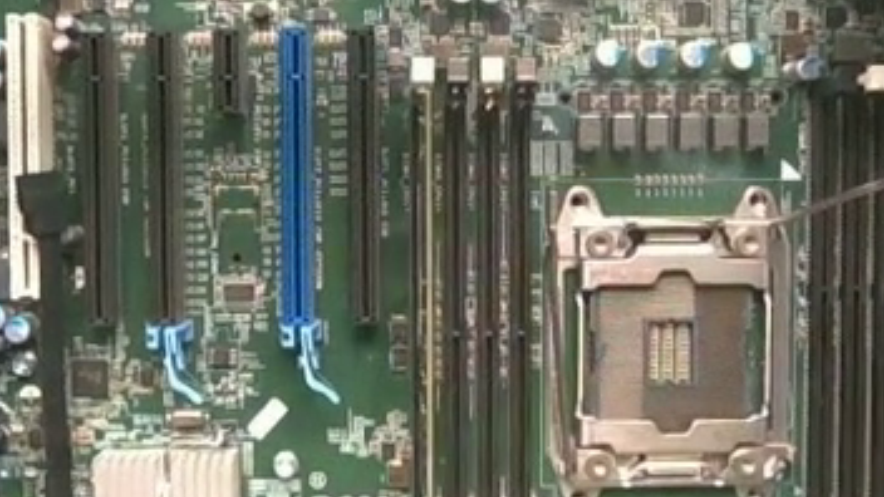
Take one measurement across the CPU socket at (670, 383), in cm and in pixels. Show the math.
Real size: about 8.4 cm
Edges: (670, 219), (670, 488)
Size in pixels = 488 - 219 = 269 px
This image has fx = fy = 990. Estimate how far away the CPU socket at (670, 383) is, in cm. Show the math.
Depth = focal length * real size / size in pixels = 990 * 8.4 / 269 = 30.9 cm
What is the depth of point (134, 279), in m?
0.313
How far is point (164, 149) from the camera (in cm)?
30.1
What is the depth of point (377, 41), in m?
0.310
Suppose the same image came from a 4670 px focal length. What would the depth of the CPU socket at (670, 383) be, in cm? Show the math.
Depth = focal length * real size / size in pixels = 4670 * 8.4 / 269 = 145.8 cm
